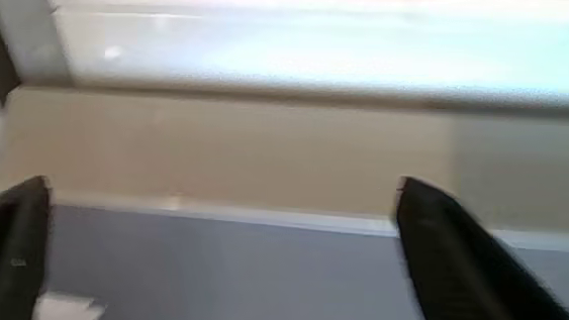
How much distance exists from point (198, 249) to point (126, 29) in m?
0.10

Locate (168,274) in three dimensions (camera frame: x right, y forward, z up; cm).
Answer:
(-5.3, 28.7, -5.1)

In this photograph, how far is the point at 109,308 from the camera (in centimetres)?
32.2

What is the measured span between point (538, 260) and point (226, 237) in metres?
0.12

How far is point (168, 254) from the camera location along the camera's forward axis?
0.27m

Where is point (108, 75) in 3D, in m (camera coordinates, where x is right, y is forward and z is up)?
(-0.078, 0.283, 0.038)

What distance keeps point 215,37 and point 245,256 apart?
90 mm

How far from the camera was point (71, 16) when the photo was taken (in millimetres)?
262

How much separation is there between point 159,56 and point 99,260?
9.4cm

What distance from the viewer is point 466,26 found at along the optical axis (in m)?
0.26

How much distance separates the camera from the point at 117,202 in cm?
25.1

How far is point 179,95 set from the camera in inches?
11.37

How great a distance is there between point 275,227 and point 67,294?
0.13 meters

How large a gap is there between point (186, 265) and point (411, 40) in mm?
128

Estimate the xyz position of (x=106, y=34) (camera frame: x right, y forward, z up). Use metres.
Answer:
(-0.074, 0.267, 0.052)

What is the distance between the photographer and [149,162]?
263 mm

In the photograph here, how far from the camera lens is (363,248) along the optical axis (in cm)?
25.9

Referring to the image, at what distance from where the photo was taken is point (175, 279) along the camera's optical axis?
29.0 cm
